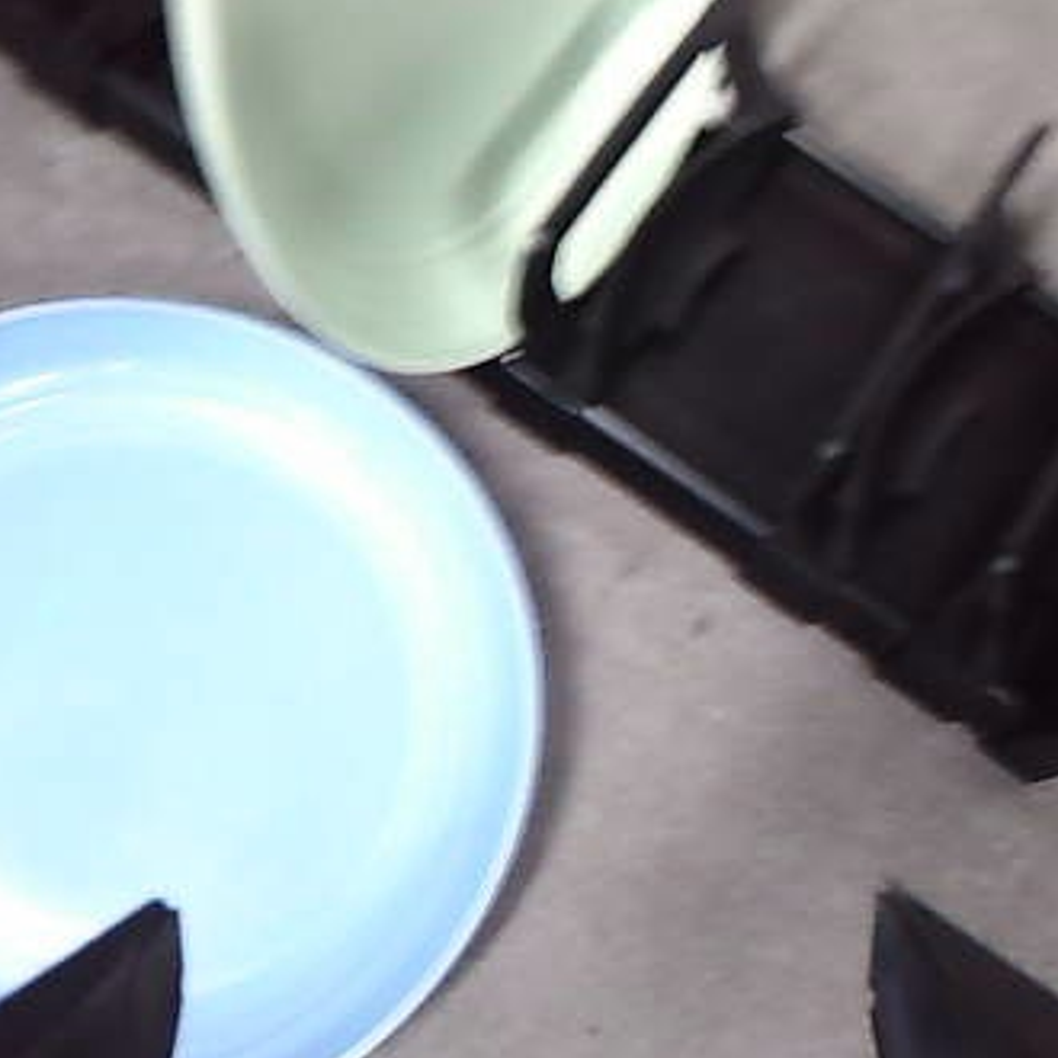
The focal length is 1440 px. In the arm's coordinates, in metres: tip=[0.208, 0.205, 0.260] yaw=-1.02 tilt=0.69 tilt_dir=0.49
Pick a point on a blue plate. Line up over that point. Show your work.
Blue plate: pixel (110, 604)
Spot straight below the gripper: (471, 1030)
Offset right in the picture ≈ -0.093 m
Offset up in the picture ≈ 0.102 m
Picture right, in the arm's axes = (cos(yaw), sin(yaw)) = (cos(-1.02), sin(-1.02)) = (0.523, -0.852)
Picture up, in the arm's axes = (-sin(yaw), cos(yaw)) = (0.852, 0.523)
Move = offset right × picture right + offset up × picture up = -0.093 × (0.523, -0.852) + 0.102 × (0.852, 0.523) = (0.038, 0.133) m
Goal = tip + move = (0.208, 0.205) + (0.038, 0.133) = (0.246, 0.338) m
Length of the move = √(0.038² + 0.133²) = 0.138 m
Lined up to begin with (within 0.02 m)? 0.138 ≥ 0.02, so no
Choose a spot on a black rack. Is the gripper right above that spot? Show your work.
Black rack: pixel (973, 476)
Spot straight below the gripper: (471, 1030)
Offset right in the picture ≈ 0.132 m
Offset up in the picture ≈ 0.146 m
Picture right, in the arm's axes = (cos(yaw), sin(yaw)) = (cos(-1.02), sin(-1.02)) = (0.523, -0.852)
Picture up, in the arm's axes = (-sin(yaw), cos(yaw)) = (0.852, 0.523)
Move = offset right × picture right + offset up × picture up = 0.132 × (0.523, -0.852) + 0.146 × (0.852, 0.523) = (0.193, -0.036) m
Goal = tip + move = (0.208, 0.205) + (0.193, -0.036) = (0.401, 0.169) m
Length of the move = √(0.193² + (-0.036)²) = 0.196 m
Lined up (within 0.02 m)? 0.196 ≥ 0.02, so no
